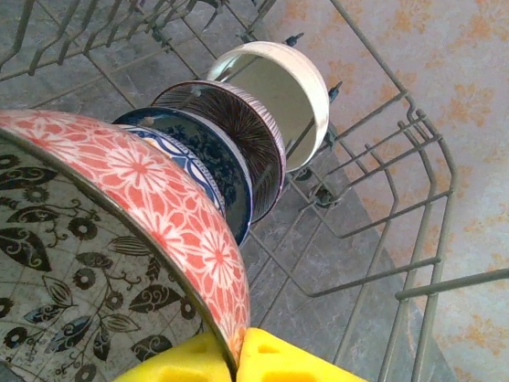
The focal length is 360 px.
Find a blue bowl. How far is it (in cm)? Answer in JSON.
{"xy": [200, 135], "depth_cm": 20.6}
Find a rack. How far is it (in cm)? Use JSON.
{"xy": [90, 26], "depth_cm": 35.6}
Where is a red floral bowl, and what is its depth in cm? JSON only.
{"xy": [90, 257], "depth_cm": 14.8}
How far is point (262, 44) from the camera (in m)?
0.280
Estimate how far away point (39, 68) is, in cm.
30.4
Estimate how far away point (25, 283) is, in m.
0.141
